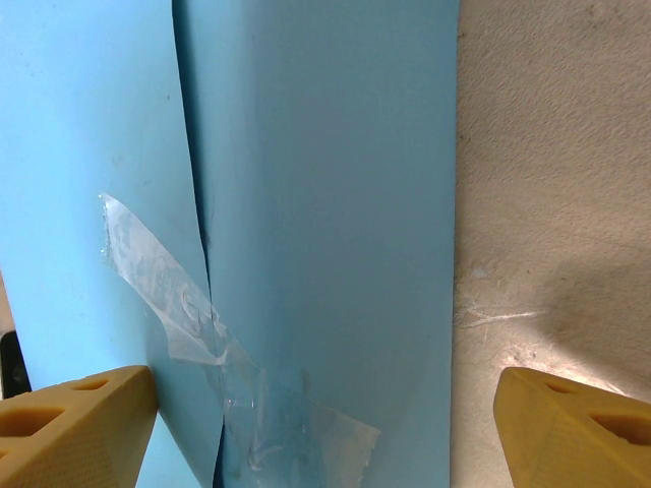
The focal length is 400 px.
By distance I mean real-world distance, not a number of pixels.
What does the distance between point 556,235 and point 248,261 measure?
73mm

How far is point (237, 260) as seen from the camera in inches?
3.37

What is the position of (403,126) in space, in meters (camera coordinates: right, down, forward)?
(0.019, -0.027, 0.093)

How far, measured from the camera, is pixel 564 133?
90 millimetres

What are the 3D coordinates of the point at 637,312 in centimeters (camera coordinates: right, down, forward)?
(7.1, 1.6, 8.9)

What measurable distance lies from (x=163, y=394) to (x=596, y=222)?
111 mm

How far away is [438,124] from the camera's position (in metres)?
0.098

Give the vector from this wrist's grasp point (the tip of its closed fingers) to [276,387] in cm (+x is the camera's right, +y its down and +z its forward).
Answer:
(-1.2, 0.0, -0.1)

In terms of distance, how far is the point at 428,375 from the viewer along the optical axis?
0.114 m

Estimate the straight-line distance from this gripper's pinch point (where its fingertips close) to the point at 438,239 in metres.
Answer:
0.047

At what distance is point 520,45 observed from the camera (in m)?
0.091

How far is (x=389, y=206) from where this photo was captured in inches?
3.77

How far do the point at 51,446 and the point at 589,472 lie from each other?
3.32 inches

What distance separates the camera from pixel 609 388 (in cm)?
9.6

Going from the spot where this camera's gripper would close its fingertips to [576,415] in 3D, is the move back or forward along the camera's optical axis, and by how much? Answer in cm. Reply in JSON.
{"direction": "back", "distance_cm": 2.5}

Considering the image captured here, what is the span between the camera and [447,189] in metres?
0.103

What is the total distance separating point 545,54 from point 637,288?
56 millimetres

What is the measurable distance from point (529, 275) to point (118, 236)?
0.102 meters

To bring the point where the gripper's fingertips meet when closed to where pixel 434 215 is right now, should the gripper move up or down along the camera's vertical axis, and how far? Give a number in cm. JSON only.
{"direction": "up", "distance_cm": 4.1}

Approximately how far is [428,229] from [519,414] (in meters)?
0.046

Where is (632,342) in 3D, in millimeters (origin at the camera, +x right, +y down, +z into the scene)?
(71, 23, 91)

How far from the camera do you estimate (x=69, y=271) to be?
0.365 feet

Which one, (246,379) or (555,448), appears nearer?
(555,448)

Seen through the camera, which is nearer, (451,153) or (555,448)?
(555,448)
